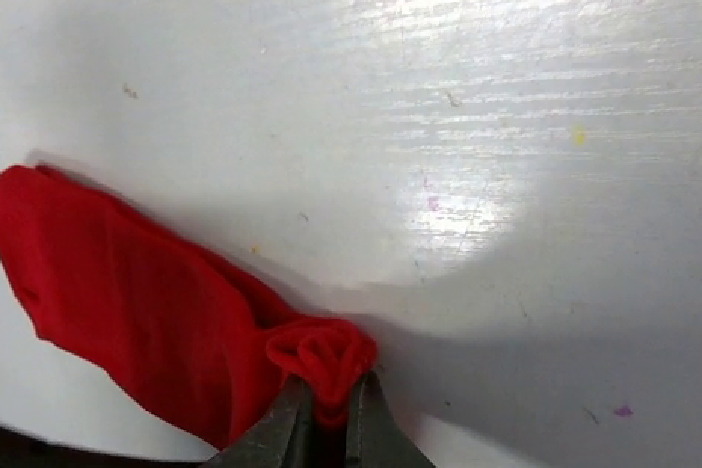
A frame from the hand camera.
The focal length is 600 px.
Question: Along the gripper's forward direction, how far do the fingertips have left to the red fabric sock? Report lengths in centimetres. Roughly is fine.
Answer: 3

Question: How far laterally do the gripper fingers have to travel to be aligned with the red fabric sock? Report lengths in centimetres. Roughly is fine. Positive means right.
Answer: -5

